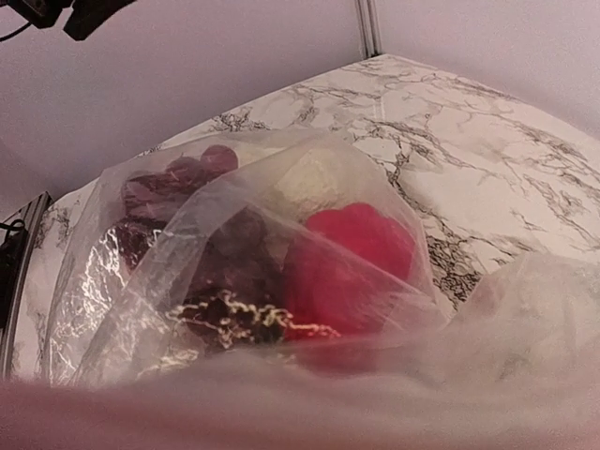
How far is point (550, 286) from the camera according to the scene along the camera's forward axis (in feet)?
0.57

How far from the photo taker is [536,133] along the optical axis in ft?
0.97

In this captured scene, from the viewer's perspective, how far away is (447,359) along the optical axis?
0.16 m

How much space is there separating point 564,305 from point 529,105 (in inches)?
12.41

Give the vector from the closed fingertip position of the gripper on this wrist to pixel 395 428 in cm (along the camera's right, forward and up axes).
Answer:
(5.4, 4.9, -5.8)

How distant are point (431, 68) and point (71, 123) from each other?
631 millimetres

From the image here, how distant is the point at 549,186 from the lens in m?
0.24

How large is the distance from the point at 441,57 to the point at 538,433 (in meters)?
0.56

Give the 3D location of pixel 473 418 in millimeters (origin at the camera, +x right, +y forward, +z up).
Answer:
(99, 134, -107)

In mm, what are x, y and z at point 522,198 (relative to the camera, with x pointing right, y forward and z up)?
(205, 236, 21)

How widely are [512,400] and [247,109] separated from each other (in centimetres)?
49.5

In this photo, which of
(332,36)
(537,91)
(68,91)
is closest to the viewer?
(537,91)

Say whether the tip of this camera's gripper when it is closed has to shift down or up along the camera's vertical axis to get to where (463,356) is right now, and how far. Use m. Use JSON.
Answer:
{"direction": "down", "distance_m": 0.028}

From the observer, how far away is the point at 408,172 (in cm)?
29.4

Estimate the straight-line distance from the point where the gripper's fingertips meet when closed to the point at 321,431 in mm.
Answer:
87

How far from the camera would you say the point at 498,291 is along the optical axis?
0.608 feet

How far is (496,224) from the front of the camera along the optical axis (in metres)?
0.23

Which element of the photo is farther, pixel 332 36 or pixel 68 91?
pixel 332 36

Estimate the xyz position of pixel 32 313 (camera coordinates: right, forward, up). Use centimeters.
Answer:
(-29.1, 27.1, -10.2)

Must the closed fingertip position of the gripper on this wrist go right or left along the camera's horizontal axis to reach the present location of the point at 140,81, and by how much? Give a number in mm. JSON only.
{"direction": "left", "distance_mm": 263}

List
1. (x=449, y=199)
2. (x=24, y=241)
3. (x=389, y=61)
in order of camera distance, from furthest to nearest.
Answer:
(x=389, y=61), (x=24, y=241), (x=449, y=199)

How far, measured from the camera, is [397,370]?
0.548 ft

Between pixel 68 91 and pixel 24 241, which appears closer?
pixel 24 241

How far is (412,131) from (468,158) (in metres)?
0.08

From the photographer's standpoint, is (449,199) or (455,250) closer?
(455,250)

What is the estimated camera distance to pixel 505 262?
19.9cm

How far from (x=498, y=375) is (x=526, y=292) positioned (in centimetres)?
6.5
